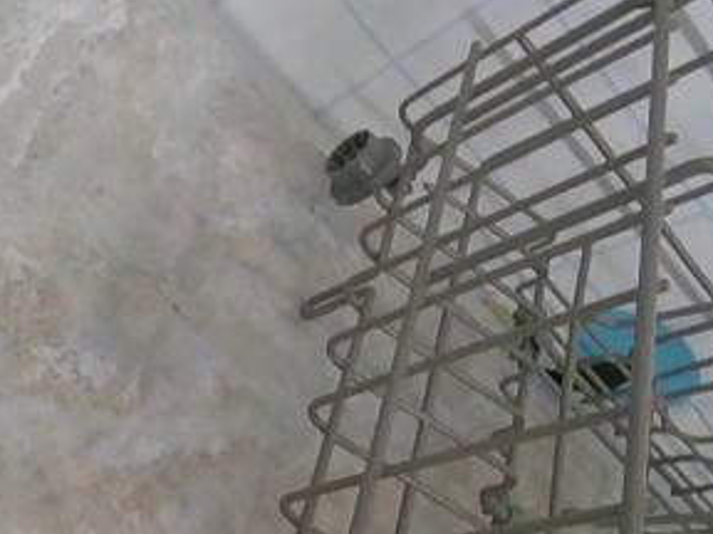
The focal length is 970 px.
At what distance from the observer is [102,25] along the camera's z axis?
386 millimetres

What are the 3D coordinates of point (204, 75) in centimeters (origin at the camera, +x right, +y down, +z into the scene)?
(-6.6, -8.2, 42.5)

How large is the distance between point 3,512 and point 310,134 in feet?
0.834

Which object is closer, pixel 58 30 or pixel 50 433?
pixel 50 433

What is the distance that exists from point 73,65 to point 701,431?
0.437 metres

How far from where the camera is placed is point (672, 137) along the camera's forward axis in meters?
0.444

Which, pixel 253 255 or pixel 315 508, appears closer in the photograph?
pixel 315 508

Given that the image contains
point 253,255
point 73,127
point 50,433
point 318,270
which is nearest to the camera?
point 50,433

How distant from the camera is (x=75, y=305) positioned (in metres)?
0.323

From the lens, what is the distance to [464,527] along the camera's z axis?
1.380ft

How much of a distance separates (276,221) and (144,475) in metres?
0.144

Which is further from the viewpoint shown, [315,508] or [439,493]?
[439,493]

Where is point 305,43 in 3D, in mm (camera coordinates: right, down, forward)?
(-26, -107, 488)

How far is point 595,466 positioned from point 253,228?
0.242 metres

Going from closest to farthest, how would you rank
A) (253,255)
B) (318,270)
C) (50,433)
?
(50,433) < (253,255) < (318,270)

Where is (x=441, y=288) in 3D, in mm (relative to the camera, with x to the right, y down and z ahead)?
(39, 11, 477)

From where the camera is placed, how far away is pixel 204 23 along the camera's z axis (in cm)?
44.1

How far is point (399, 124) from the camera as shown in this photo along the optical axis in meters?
0.509

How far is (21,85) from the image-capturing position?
1.121ft

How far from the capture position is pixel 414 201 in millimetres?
439

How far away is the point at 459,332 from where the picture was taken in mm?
473

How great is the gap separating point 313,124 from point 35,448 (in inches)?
9.42

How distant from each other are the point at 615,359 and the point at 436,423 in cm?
17.6
